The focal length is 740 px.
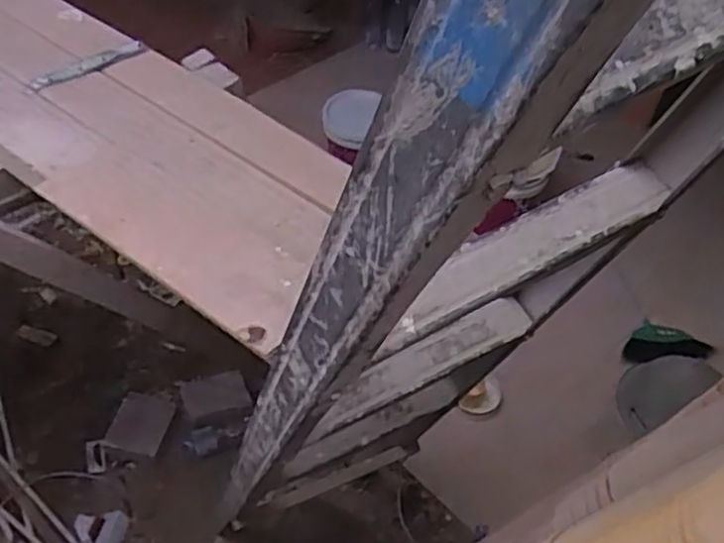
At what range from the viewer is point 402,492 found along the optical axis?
2.092 m

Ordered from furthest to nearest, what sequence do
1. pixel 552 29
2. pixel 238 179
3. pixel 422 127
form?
pixel 238 179, pixel 422 127, pixel 552 29

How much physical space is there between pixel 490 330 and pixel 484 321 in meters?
0.017

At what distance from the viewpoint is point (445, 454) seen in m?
2.378

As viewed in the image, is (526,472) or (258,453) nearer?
(258,453)

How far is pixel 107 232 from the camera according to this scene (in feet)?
3.215

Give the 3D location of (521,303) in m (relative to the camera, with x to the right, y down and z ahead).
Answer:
(0.246, 0.050, 1.145)

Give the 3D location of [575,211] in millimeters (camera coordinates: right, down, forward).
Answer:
(242, -68, 839)

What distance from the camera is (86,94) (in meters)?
1.180

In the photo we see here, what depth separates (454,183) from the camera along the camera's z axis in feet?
1.245

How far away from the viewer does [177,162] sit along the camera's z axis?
1097mm

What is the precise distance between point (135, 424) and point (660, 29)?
1.984 meters

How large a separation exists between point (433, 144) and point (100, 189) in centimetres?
76.3

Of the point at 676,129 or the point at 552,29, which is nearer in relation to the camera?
the point at 552,29

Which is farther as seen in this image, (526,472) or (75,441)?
(526,472)

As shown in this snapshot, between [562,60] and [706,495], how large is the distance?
0.266 m

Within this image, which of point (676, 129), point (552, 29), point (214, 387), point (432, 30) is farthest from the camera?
point (214, 387)

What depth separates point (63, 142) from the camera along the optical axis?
1.101m

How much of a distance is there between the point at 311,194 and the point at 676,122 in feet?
1.643

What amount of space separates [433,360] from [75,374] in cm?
146.6

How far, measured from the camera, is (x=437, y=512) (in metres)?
2.070

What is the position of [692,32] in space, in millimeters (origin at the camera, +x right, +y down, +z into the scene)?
(192, -139, 431)

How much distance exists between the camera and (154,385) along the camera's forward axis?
2209 mm
